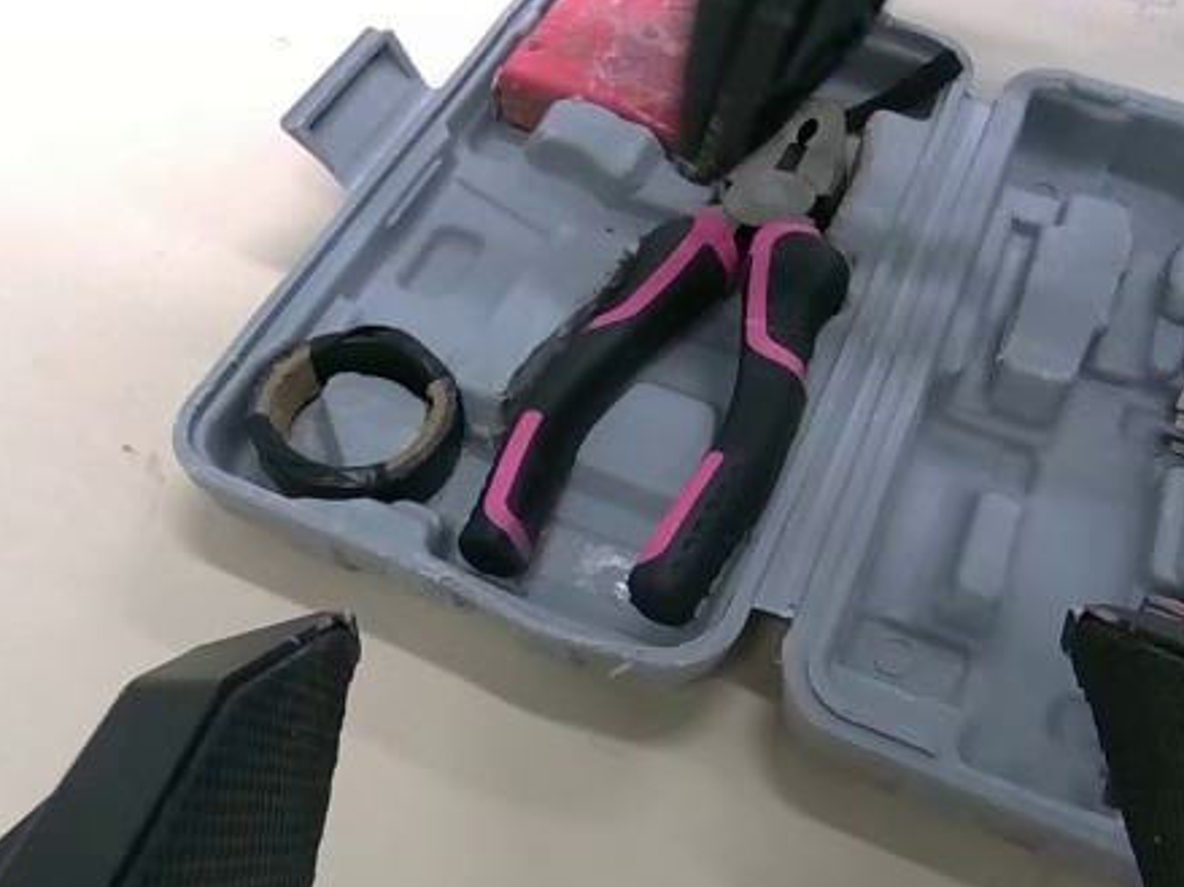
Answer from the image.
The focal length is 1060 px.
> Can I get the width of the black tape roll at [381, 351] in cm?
4.5 centimetres
